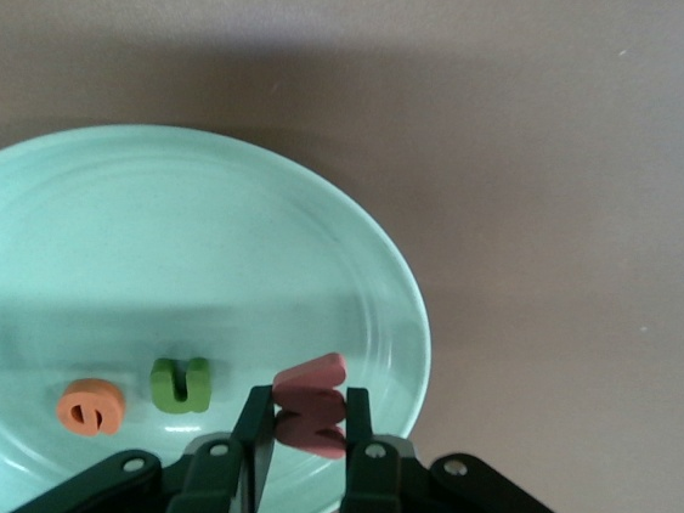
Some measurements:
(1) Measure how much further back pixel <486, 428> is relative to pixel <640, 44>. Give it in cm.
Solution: 7.7
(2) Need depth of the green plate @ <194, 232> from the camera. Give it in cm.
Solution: 17.6
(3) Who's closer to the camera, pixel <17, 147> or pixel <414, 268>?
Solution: pixel <17, 147>
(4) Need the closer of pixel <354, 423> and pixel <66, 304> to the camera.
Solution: pixel <354, 423>
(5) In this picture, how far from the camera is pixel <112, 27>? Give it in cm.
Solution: 14.7
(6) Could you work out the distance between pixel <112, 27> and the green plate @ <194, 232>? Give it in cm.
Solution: 7.3
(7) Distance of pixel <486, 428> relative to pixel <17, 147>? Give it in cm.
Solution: 23.6
